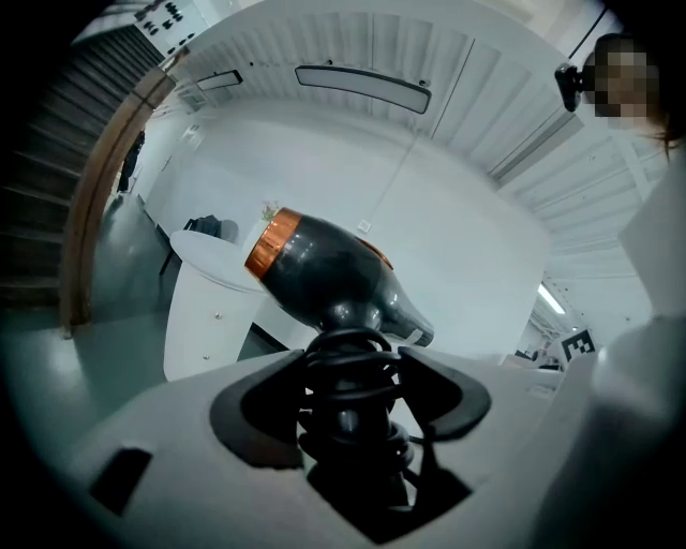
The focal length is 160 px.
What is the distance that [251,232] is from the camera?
32.46 inches

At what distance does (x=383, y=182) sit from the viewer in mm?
1346

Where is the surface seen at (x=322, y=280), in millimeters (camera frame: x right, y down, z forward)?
(-15, 5, 101)

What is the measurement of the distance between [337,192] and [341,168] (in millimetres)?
265

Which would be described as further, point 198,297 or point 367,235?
point 367,235

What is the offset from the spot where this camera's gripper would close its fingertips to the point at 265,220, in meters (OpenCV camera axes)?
(-0.465, -0.355, 0.735)

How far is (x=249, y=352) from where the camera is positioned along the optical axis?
1.099 meters

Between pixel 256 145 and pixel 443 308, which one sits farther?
pixel 256 145

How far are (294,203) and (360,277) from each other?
5.034ft

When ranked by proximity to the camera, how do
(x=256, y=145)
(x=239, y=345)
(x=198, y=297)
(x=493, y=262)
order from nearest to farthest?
(x=198, y=297) < (x=239, y=345) < (x=493, y=262) < (x=256, y=145)

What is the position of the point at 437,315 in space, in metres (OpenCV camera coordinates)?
(0.790, 0.366, 1.250)

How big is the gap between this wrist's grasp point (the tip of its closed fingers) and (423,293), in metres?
1.335

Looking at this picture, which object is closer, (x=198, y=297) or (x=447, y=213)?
(x=198, y=297)

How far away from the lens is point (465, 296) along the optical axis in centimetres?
123.5

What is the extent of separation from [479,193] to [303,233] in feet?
6.458

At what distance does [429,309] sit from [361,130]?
6.284 ft

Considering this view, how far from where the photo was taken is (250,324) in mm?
711

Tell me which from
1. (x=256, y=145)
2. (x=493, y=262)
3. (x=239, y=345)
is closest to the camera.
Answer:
(x=239, y=345)

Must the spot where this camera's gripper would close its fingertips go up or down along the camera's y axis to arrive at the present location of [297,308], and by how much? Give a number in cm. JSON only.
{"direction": "up", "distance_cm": 3.0}

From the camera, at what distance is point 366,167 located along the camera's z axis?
136.6cm

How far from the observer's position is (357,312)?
10.3 centimetres

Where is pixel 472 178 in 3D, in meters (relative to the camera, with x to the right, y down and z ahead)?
(1.308, -0.977, 1.274)

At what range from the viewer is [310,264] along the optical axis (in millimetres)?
99

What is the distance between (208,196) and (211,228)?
2.060ft

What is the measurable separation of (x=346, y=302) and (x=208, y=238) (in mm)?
928

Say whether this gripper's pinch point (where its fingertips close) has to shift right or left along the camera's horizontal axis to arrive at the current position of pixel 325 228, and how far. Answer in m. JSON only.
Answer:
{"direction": "left", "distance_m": 0.022}

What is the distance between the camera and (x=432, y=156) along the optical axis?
4.324 feet
